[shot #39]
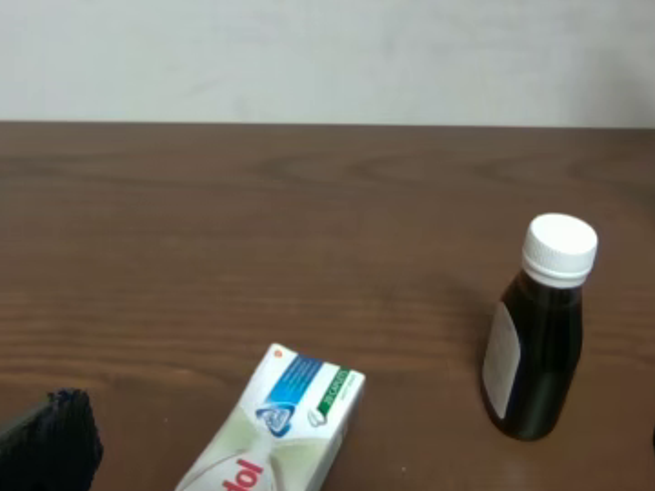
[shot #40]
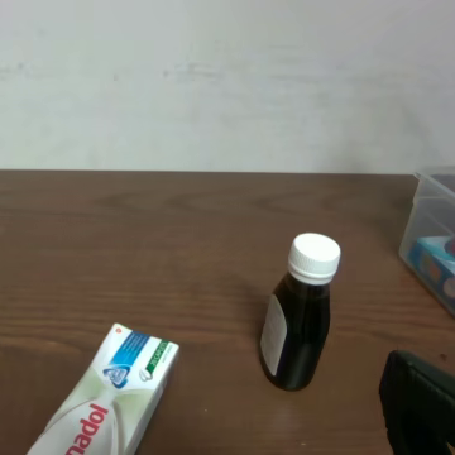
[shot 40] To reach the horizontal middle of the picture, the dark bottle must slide left.
